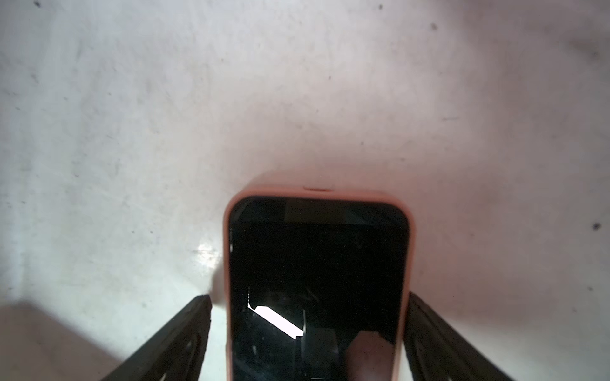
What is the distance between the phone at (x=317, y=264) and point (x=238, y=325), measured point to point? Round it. around 4 centimetres
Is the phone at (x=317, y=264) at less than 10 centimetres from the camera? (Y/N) Y
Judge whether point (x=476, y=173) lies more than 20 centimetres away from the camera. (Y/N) N
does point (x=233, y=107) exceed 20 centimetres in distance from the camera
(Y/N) N
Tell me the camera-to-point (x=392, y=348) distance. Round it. around 8 centimetres
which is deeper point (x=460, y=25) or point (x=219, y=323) point (x=219, y=323)
